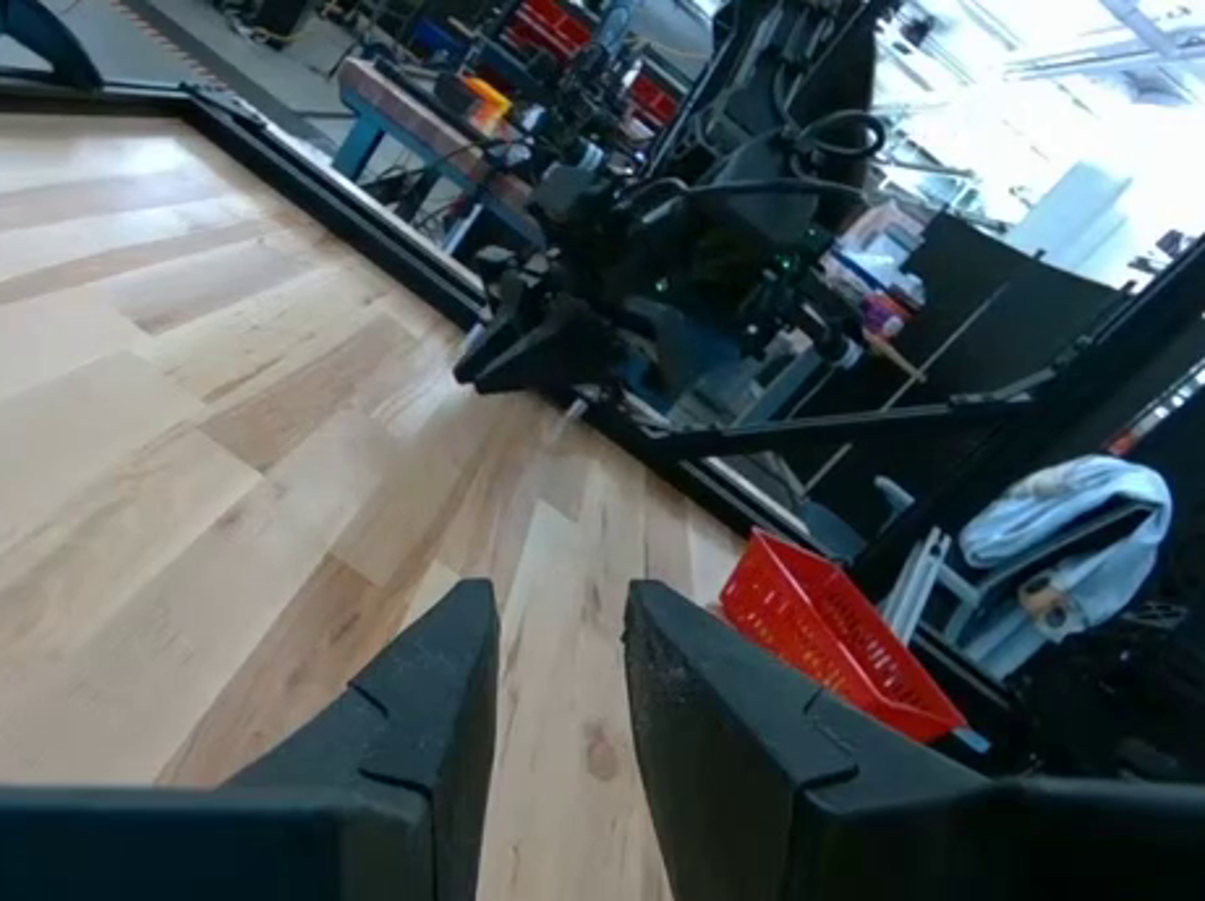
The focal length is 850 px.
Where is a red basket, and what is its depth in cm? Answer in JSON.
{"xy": [790, 601], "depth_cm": 55.9}
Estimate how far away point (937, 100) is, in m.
4.761
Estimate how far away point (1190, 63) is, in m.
4.181
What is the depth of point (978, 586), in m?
2.129
